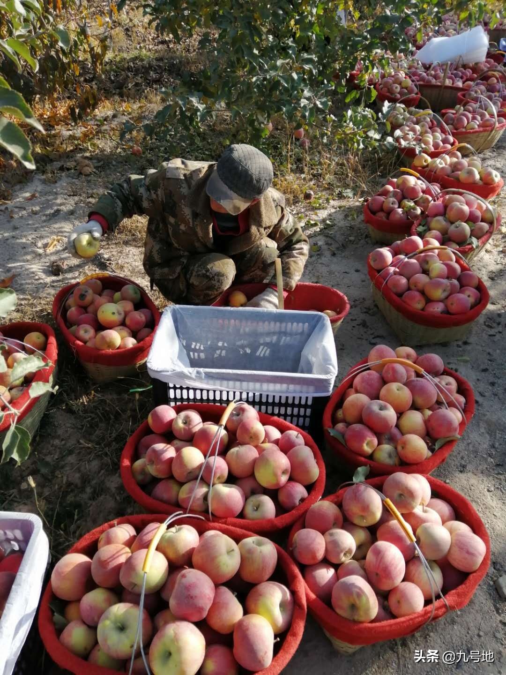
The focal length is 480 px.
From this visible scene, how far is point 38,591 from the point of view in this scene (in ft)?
4.83

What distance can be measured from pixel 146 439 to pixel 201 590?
2.44ft

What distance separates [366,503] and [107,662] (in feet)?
3.18

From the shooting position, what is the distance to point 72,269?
3740mm

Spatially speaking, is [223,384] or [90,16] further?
[90,16]

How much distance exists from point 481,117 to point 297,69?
94.4 inches

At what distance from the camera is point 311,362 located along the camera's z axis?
91.1 inches

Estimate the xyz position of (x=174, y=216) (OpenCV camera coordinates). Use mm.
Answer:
(-447, -682, 2713)

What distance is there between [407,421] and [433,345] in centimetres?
117

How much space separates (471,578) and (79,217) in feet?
12.9

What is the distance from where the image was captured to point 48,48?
4582 mm

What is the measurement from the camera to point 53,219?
4.20m

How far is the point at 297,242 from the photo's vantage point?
10.2ft

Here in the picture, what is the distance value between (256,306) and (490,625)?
1.89 m

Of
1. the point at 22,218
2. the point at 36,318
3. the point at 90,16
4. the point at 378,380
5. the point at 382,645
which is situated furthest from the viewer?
the point at 90,16

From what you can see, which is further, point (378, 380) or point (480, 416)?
point (480, 416)

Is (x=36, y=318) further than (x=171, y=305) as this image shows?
Yes

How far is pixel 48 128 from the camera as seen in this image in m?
5.42

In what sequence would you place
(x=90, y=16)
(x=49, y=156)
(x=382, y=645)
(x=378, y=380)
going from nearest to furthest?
(x=382, y=645) → (x=378, y=380) → (x=49, y=156) → (x=90, y=16)

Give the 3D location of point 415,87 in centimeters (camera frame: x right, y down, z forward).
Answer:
(208, -319, 612)

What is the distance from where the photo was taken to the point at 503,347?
10.4ft

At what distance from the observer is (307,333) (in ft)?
8.05

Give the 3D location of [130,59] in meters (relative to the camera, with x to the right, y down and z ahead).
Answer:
(-1.79, -4.07, 7.02)
